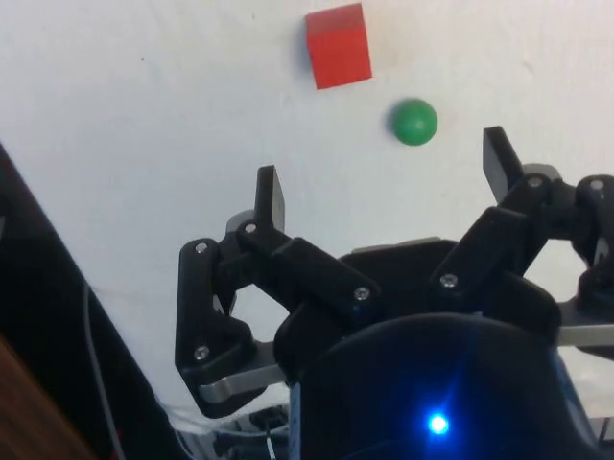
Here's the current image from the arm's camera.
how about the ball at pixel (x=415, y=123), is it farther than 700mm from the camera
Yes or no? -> No
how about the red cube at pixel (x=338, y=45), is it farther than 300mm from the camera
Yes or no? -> Yes
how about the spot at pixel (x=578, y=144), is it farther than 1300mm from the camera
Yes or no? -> No
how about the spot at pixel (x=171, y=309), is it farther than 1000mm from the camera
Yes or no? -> No
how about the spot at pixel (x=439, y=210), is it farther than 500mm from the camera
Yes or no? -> Yes
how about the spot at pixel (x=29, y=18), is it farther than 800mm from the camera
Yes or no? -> No
